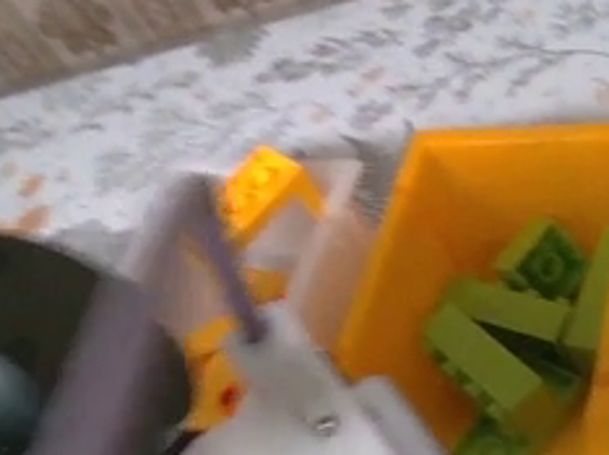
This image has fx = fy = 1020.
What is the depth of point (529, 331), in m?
0.444
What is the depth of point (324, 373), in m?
0.268
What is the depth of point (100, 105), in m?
0.756
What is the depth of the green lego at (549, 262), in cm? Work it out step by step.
True span ≈ 3.3 cm
Edge pixels: (522, 290), (571, 241)
Apparent span = √((571 - 522)² + (290 - 241)²) = 69 px
Depth = focal length · true span / apparent span = 1020 · 3.3 / 69 = 48.8 cm
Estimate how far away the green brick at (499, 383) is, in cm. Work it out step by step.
True span ≈ 6.8 cm
Edge pixels: (428, 324), (550, 426)
Apparent span = √((550 - 428)² + (426 - 324)²) = 159 px
Depth = focal length · true span / apparent span = 1020 · 6.8 / 159 = 43.6 cm
